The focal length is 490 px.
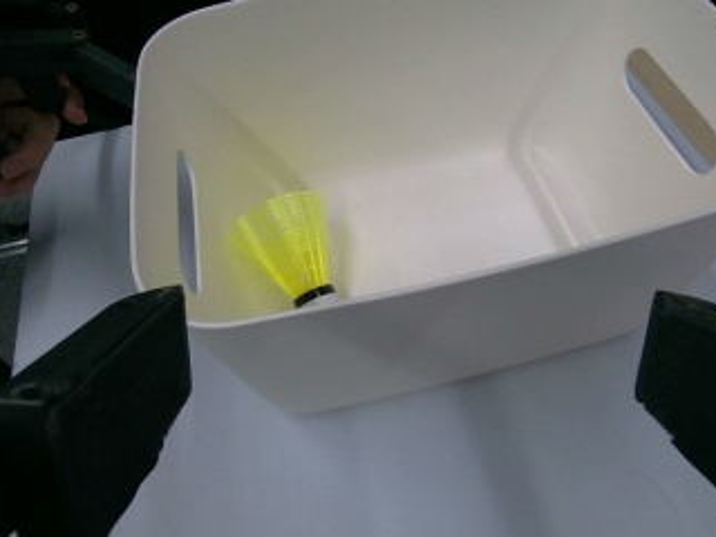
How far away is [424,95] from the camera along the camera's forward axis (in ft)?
1.067

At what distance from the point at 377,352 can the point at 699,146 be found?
12.57 inches

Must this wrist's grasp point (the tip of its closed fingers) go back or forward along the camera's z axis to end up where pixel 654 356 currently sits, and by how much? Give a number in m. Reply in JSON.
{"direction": "back", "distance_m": 0.026}

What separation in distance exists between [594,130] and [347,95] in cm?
16.0

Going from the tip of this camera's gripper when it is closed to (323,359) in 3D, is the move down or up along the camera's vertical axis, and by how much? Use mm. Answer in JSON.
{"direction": "down", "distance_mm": 30}

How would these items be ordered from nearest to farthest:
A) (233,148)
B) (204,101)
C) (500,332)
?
(500,332), (204,101), (233,148)

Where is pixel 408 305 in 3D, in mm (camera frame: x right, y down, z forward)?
(17, 12, 163)

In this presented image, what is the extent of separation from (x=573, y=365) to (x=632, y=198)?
0.105 meters

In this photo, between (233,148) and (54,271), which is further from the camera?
(54,271)

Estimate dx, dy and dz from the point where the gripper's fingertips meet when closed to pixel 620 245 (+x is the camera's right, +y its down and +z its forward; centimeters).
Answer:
(7.9, -1.4, 5.1)

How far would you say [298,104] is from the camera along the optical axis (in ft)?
1.012

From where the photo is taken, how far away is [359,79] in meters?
0.304

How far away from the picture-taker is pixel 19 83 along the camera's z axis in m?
0.270

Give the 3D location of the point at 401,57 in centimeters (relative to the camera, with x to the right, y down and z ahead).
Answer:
(2.7, -13.0, 29.9)

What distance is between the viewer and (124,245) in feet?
1.186

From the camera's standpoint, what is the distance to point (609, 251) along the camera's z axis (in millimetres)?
165

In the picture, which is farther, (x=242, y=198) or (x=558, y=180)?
(x=558, y=180)

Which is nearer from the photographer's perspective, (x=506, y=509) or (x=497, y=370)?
(x=506, y=509)

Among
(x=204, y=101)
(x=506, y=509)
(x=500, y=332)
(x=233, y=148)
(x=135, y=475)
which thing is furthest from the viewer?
(x=233, y=148)

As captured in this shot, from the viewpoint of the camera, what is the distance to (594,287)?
0.194 meters

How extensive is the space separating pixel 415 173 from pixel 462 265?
0.279 ft

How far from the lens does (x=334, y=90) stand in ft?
1.006

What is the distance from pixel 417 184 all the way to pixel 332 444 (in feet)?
0.635

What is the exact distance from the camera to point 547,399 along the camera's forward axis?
0.279 metres

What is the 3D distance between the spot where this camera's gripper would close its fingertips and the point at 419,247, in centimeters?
22.8

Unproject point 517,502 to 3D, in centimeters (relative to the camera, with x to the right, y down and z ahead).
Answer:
(8.4, 12.3, 25.3)
